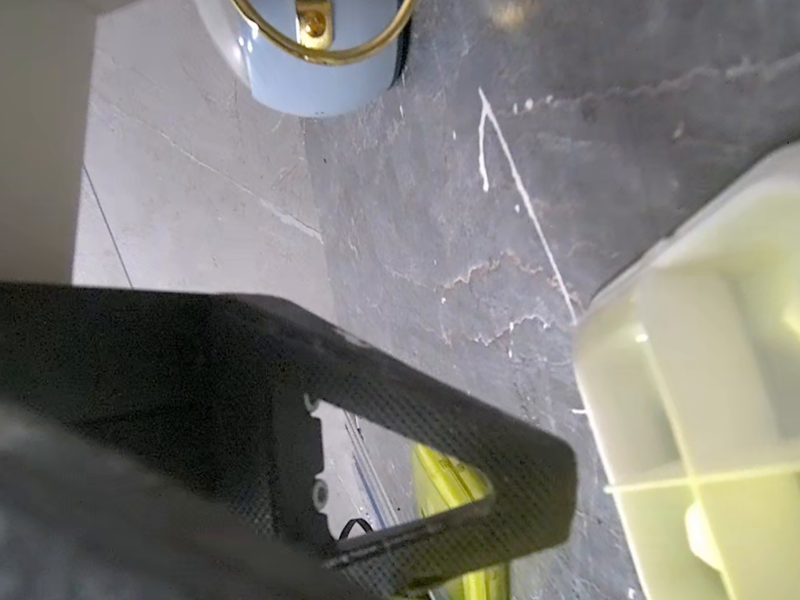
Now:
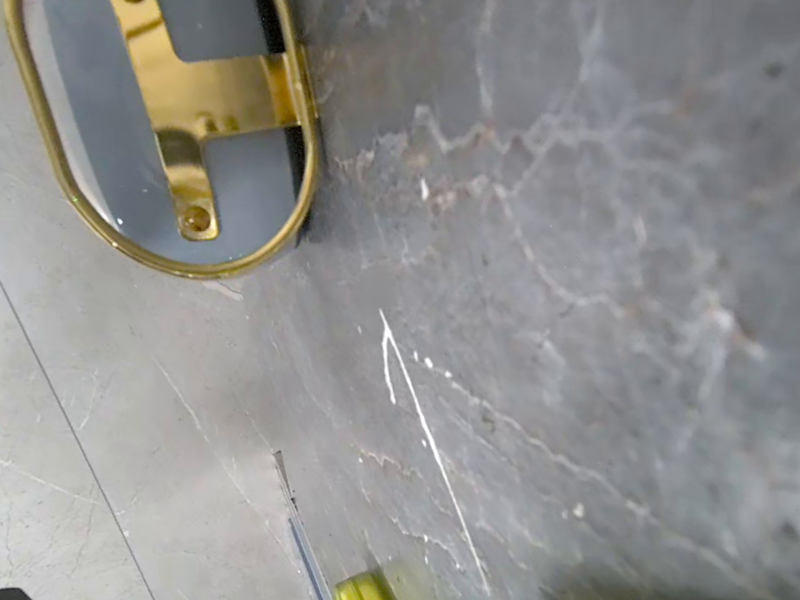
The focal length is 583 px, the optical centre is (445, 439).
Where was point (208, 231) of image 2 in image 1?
[323, 37]
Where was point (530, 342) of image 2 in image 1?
out of view
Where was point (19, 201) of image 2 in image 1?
[120, 134]
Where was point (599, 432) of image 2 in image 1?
[703, 17]
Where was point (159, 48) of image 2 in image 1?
out of view
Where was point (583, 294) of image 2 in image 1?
out of view
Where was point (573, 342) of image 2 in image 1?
out of view
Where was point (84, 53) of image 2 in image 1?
out of view
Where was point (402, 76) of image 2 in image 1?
out of view
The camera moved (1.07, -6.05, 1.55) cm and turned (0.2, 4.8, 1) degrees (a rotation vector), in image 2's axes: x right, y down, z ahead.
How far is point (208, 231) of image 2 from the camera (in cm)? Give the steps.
Match in image 1: (323, 37)
Lens distortion: small, but non-square pixels can throw off triangulation
Depth by eye ~ 15.6 cm
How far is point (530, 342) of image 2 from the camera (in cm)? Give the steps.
Match in image 1: out of view, so can't triangulate
Depth by eye ~ 8.7 cm
